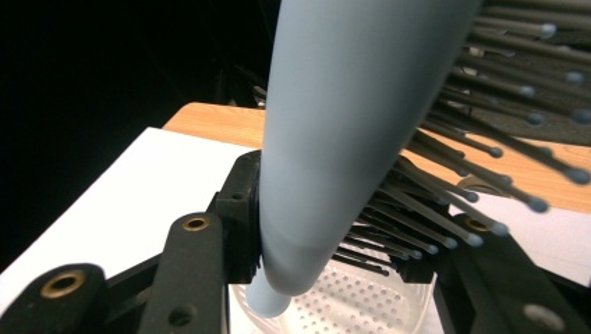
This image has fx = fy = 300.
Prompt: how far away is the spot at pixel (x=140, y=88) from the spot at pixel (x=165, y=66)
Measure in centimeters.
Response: 15.3

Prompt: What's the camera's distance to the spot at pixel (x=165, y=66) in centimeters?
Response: 124.9

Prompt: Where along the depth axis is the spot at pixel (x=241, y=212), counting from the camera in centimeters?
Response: 7.7

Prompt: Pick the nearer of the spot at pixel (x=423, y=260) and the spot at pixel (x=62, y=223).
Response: spot at pixel (x=423, y=260)

